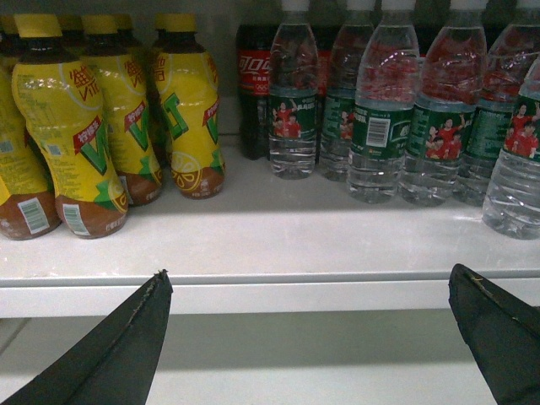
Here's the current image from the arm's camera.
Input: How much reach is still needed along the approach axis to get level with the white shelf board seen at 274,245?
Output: 20.8 centimeters
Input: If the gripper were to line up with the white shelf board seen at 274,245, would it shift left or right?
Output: left
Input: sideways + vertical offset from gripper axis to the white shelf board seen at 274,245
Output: left by 1.0 centimeters / down by 13.9 centimeters
